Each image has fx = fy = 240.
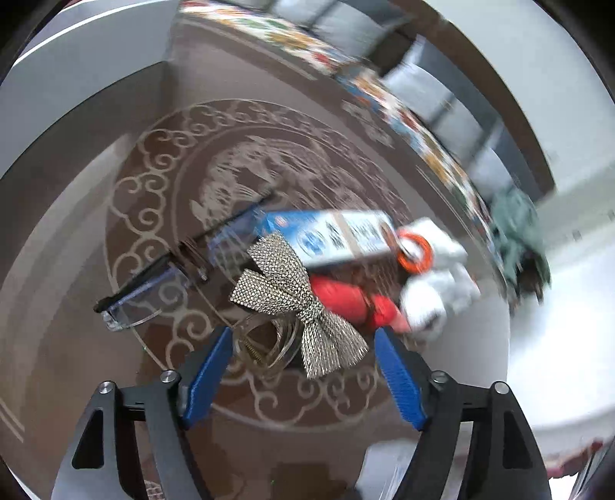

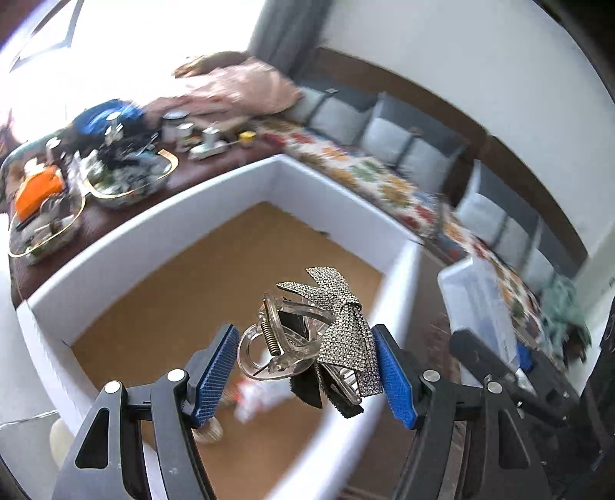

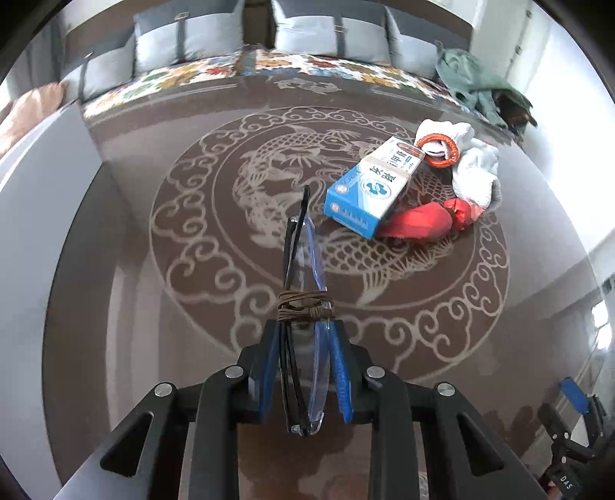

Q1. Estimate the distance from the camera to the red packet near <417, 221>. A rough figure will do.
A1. 6 inches.

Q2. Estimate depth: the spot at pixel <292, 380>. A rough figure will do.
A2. Approximately 5 inches.

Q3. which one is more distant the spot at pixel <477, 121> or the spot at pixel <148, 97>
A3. The spot at pixel <477, 121> is deeper.

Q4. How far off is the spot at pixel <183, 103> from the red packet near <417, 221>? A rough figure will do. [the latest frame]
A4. Roughly 15 inches in a straight line.

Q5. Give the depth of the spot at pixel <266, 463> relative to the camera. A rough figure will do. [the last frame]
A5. 4 inches or so.

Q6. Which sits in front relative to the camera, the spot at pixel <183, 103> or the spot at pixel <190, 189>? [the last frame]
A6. The spot at pixel <190, 189> is closer.

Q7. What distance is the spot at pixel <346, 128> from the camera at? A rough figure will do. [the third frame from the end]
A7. 12 inches from the camera.

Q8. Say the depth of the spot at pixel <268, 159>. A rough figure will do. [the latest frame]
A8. 8 inches.

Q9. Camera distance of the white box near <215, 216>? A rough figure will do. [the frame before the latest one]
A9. Maybe 14 inches.

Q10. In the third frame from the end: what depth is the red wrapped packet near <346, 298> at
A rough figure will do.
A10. Close to 6 inches.

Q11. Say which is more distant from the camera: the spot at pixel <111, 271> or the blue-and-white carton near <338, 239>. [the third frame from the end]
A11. It would be the blue-and-white carton near <338, 239>.

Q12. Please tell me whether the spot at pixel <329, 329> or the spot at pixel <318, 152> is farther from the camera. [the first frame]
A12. The spot at pixel <318, 152>, by depth.

